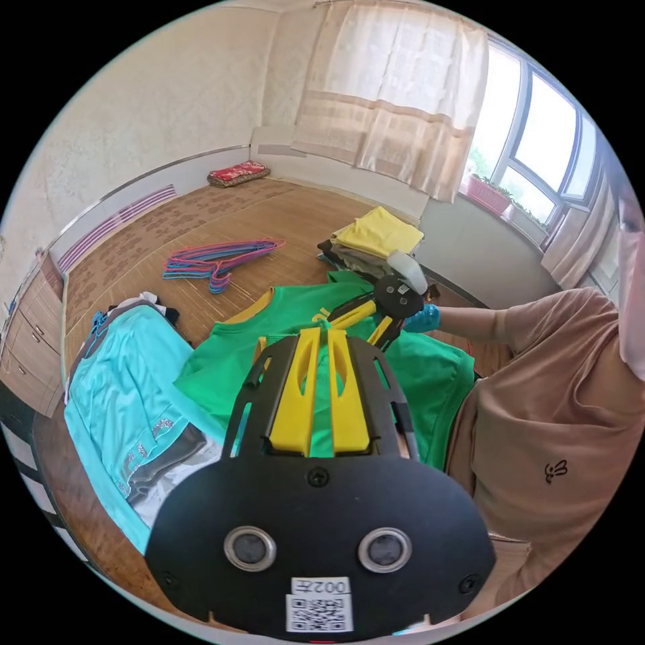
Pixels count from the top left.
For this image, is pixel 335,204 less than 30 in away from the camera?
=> no
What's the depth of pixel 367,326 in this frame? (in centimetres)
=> approximately 54.0 cm
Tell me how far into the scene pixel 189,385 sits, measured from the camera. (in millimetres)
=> approximately 374 mm
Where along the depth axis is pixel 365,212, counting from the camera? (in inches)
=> approximately 50.8 in
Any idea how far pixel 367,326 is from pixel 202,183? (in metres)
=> approximately 2.357 m
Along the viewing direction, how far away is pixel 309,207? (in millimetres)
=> approximately 1226 mm
